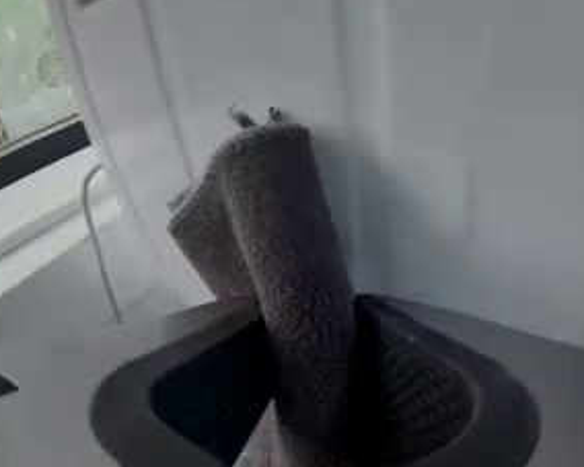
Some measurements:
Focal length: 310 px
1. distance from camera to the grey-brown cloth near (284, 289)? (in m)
Approximately 0.09 m.
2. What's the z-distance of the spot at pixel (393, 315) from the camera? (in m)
Approximately 0.09 m.
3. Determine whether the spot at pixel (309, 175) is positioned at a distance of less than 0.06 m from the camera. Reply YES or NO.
NO.
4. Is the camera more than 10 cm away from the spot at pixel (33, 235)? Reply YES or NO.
YES.
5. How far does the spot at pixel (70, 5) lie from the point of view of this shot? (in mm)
Approximately 119 mm.
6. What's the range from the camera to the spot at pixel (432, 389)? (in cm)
Approximately 8 cm.
